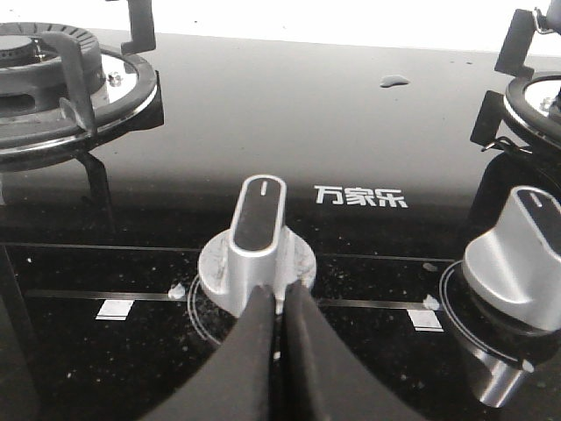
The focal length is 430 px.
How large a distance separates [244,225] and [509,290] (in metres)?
0.096

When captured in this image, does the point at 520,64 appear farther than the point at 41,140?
Yes

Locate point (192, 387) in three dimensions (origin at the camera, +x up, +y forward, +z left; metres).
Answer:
(-0.028, 0.063, 0.013)

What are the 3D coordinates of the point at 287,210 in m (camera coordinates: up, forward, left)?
(-0.009, 0.219, -0.004)

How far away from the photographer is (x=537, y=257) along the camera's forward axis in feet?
0.471

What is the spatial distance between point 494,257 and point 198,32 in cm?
47.2

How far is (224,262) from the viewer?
15.3 centimetres

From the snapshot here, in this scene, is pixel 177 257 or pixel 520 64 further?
pixel 520 64

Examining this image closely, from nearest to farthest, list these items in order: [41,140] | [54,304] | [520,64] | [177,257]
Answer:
[54,304] → [177,257] → [41,140] → [520,64]

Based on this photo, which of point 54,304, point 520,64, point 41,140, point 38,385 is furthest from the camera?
point 520,64

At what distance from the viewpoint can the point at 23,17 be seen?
1.673ft

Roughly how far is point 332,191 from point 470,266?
0.087 metres

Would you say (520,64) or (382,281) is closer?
(382,281)

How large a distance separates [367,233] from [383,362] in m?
0.069

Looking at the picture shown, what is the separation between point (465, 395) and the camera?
0.466ft

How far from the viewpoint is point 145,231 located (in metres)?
0.199

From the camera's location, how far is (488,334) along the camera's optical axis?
0.531 ft

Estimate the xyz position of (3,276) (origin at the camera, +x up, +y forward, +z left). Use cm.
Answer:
(-3.3, 17.4, 11.1)

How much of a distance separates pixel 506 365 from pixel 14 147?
0.863 ft

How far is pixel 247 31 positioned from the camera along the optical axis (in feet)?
1.762

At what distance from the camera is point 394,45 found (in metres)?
0.548

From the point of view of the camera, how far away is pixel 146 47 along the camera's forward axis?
1.191 feet

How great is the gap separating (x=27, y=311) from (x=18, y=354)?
19 mm
